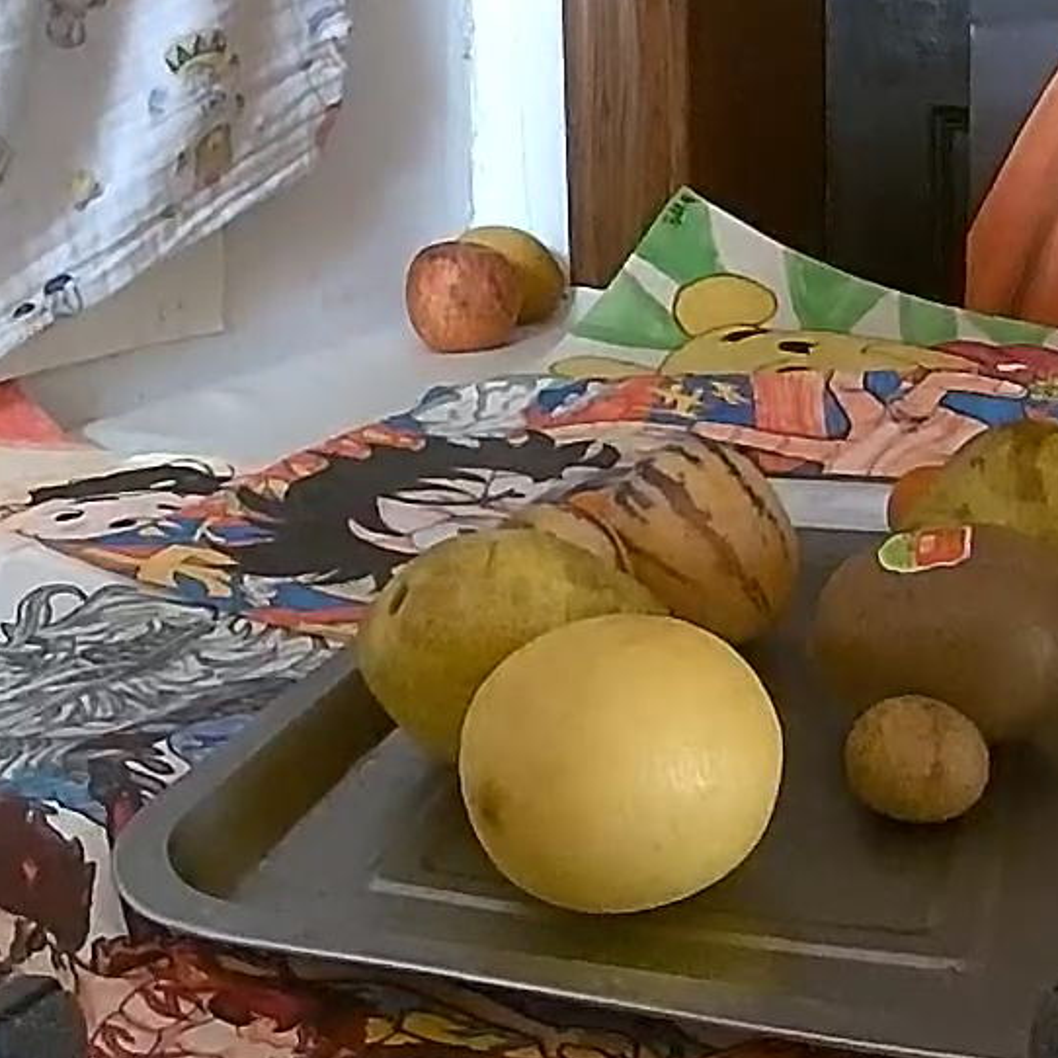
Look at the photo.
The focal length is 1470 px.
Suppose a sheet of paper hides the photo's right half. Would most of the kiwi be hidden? Yes.
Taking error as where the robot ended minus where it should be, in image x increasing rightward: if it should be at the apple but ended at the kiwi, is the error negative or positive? Positive.
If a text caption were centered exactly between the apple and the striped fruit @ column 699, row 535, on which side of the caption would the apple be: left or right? Left.
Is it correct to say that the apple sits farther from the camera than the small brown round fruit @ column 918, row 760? Yes.
